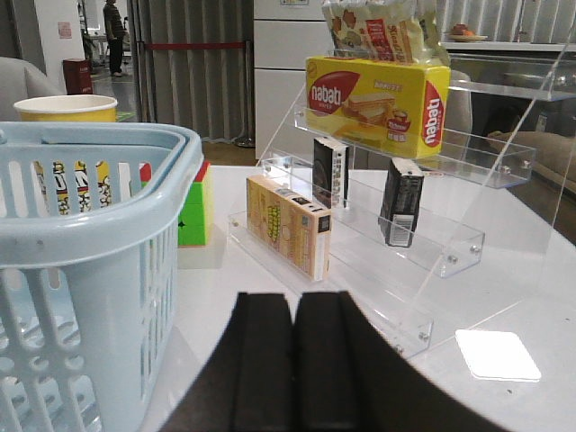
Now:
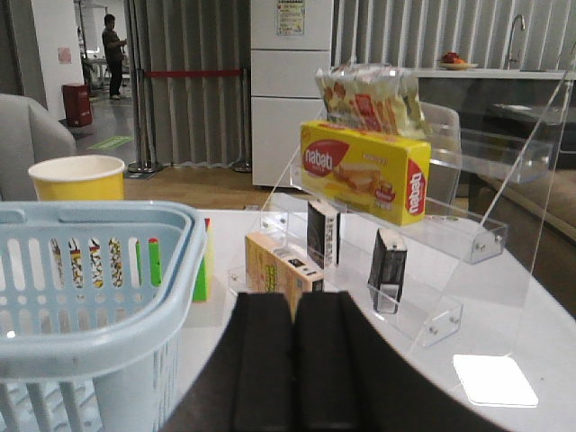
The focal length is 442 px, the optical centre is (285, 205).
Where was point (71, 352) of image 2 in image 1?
[38, 236]
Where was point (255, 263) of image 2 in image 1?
[257, 206]
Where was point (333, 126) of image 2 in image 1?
[341, 58]
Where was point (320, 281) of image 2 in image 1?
[327, 217]
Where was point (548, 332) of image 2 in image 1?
[569, 278]
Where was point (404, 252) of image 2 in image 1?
[421, 178]
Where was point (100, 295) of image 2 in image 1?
hidden
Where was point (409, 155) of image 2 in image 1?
[427, 76]
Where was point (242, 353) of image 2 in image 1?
on the gripper
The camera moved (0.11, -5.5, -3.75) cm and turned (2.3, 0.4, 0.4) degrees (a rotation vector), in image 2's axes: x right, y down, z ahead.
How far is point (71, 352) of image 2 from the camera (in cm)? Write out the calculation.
In image 1: (38, 236)
Lens distortion: small
Without the rotation = (38, 236) rotated by (-2.3, -0.4, -0.4) degrees = (33, 256)
Parallax in y = 256 - 352 = -96 px
Pixels from centre = 256 - 205 = 51 px
Depth = (focal length · move down - pixels from centre · move ahead) / parallax = (442 · (-5.5) - 51 · (-3.75)) / (-96) = (-2431 - (-191.25)) / (-96) = -2239.75 / (-96) = 23.3 cm
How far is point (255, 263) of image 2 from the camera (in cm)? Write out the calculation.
In image 1: (257, 206)
Lens distortion: small
Without the rotation = (257, 206) rotated by (-2.3, -0.4, -0.4) degrees = (254, 224)
Parallax in y = 224 - 263 = -39 px
Pixels from centre = 224 - 205 = 19 px
Depth = (focal length · move down - pixels from centre · move ahead) / parallax = (442 · (-5.5) - 19 · (-3.75)) / (-39) = (-2431 - (-71.25)) / (-39) = -2359.75 / (-39) = 60.5 cm
